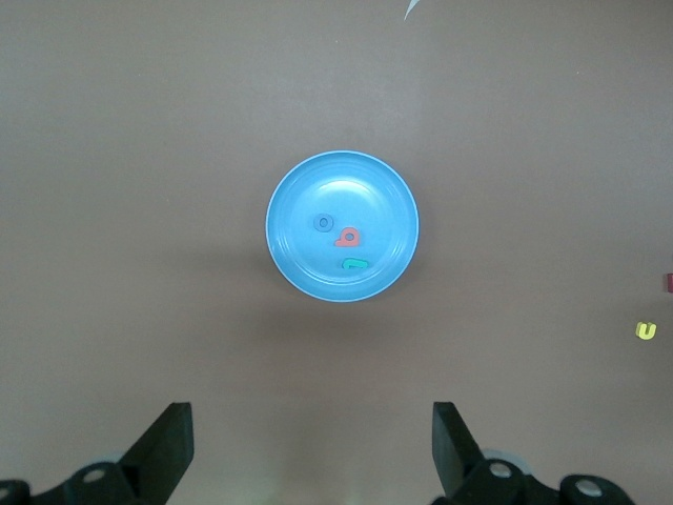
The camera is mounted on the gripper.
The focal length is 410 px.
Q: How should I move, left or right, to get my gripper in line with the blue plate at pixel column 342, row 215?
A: right
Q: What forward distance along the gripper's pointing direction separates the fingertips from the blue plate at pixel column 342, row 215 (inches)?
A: 15.3
